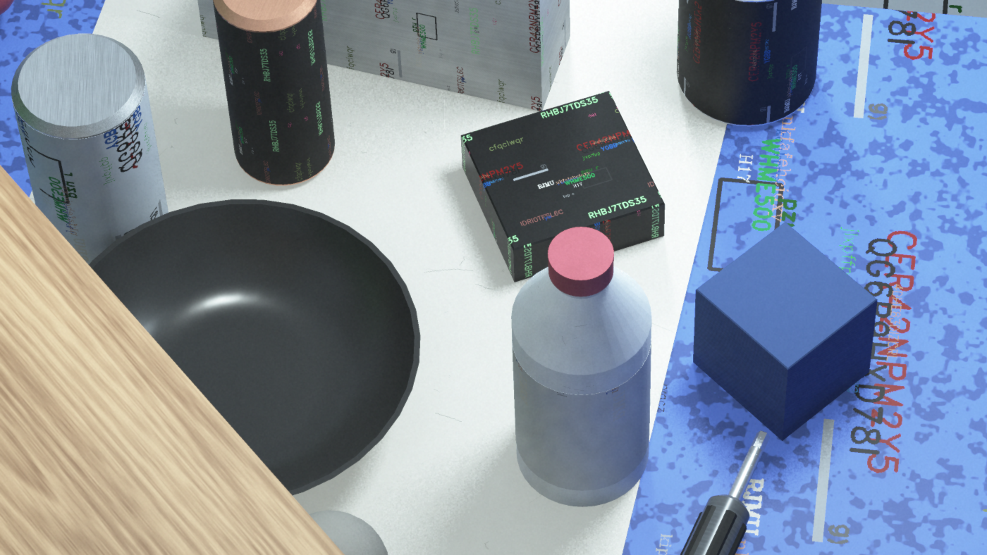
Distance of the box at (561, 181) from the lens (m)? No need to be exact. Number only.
1.8

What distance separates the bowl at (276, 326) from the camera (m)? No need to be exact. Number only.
1.7

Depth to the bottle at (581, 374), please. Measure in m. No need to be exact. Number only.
1.6

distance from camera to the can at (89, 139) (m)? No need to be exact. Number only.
1.7

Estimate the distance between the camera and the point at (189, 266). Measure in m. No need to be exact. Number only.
1.7

